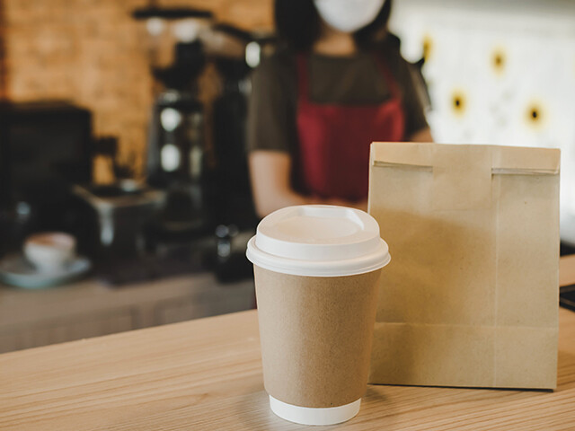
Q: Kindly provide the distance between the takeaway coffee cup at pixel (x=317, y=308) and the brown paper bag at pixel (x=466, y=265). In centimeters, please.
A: 11.7
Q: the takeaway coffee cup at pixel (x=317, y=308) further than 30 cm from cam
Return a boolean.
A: true
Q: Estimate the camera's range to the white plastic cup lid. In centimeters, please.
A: 59.5
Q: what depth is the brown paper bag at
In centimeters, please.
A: 65.5
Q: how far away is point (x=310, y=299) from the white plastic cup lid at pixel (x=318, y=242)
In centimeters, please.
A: 3.5
